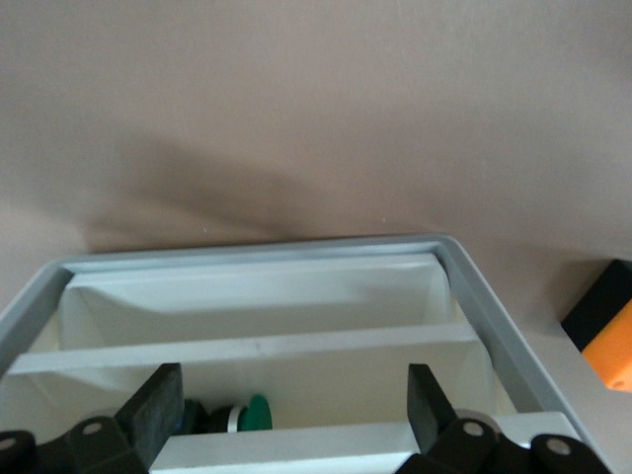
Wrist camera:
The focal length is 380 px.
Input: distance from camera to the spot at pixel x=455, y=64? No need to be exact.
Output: 211 mm.
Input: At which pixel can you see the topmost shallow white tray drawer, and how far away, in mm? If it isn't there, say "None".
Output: x=259, y=296, 274 mm
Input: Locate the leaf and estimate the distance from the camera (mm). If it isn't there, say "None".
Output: None
